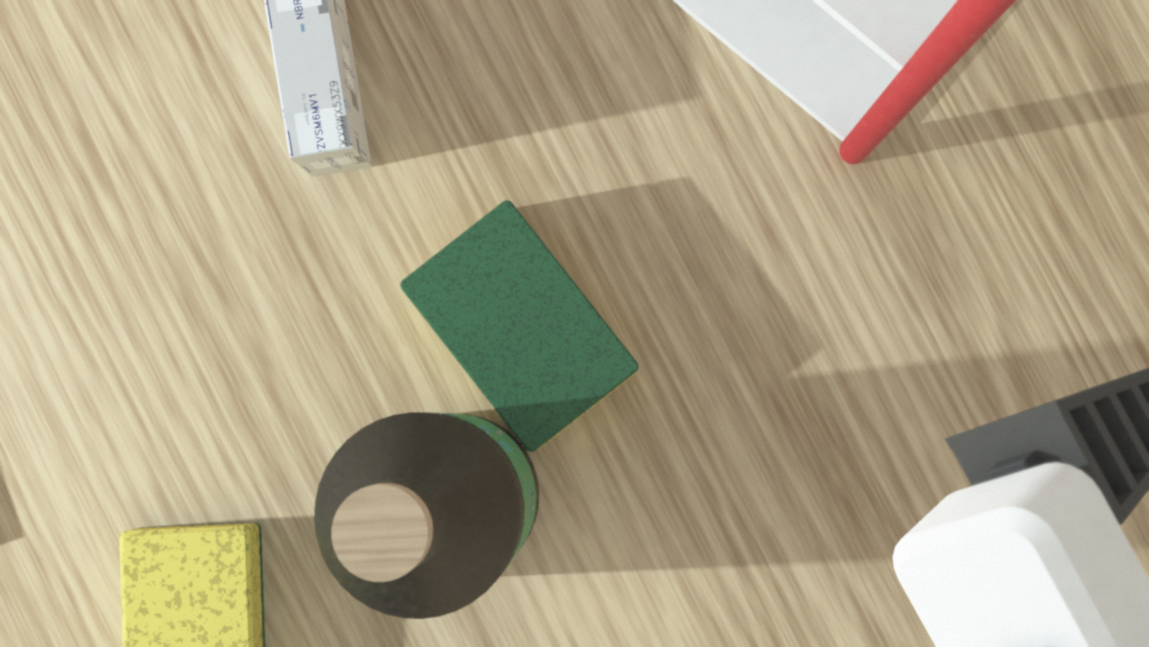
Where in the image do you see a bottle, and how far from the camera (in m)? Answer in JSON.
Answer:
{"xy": [424, 511], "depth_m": 0.620}

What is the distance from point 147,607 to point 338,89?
0.805 ft

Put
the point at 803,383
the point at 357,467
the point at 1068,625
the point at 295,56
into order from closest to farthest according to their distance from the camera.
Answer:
the point at 1068,625, the point at 357,467, the point at 295,56, the point at 803,383

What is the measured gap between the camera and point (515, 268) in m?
0.884

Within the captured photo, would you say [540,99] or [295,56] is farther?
[540,99]

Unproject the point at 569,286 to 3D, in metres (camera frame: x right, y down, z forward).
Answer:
(-0.002, -0.016, 0.883)

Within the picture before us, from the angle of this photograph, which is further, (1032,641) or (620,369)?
(620,369)

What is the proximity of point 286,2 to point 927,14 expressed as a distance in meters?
0.289

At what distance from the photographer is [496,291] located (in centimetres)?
88.4

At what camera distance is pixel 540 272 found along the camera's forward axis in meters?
0.884

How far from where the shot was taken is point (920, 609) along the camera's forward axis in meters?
0.451

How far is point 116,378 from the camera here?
0.921 metres

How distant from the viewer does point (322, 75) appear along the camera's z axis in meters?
0.859

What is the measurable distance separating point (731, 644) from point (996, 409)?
0.535 feet

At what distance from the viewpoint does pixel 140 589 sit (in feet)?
2.900

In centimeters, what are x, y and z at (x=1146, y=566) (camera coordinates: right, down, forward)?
(26.2, 11.1, 90.7)

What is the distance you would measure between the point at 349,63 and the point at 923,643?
372 mm

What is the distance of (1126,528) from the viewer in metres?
0.908
